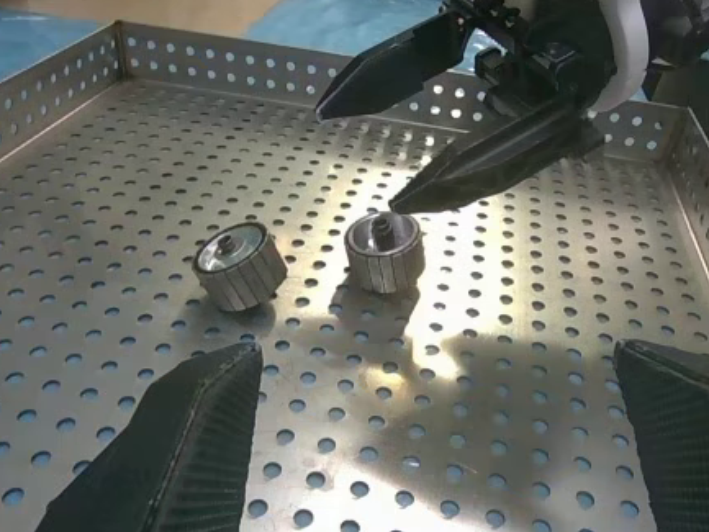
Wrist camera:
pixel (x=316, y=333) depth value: 11 inches
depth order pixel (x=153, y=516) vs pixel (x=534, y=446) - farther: pixel (x=534, y=446)
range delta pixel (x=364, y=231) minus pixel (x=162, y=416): 9 inches
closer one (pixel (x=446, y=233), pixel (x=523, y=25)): pixel (x=523, y=25)
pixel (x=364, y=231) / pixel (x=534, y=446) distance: 5 inches
